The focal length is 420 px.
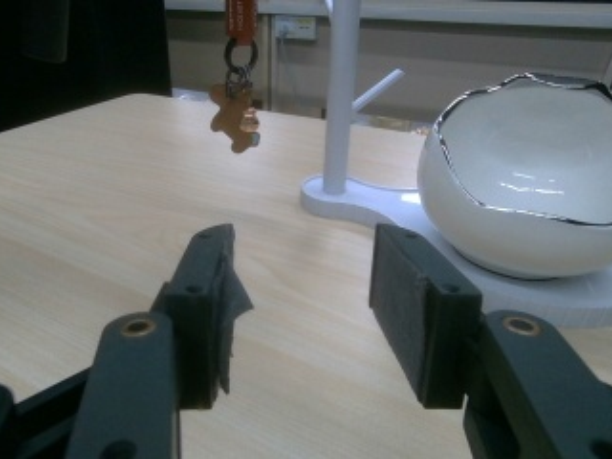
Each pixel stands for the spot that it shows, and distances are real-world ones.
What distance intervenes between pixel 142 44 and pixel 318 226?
132.8 centimetres

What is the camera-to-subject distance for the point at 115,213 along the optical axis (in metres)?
0.34

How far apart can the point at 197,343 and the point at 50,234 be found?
30.4 cm

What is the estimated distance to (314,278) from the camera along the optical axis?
0.28 meters

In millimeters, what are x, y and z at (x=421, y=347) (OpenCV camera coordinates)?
(21, 22, 80)

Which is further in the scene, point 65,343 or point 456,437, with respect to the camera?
point 65,343

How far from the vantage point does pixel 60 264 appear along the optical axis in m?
0.28

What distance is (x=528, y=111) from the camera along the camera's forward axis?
0.29 m

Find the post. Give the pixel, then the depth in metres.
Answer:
(339, 98), 0.326 metres

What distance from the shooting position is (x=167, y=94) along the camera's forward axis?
5.045 ft

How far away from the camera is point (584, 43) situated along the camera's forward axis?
4.526ft

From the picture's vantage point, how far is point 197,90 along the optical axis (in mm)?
2010

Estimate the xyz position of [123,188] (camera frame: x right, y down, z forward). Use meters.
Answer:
(-0.178, -0.040, 0.388)

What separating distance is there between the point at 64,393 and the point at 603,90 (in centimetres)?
31.8

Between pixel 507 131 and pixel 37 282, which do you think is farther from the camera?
pixel 507 131

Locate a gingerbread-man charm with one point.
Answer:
(238, 115)

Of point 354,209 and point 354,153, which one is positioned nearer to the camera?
point 354,209

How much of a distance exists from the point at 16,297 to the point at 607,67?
168.5 cm

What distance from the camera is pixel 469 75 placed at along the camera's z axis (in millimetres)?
1552
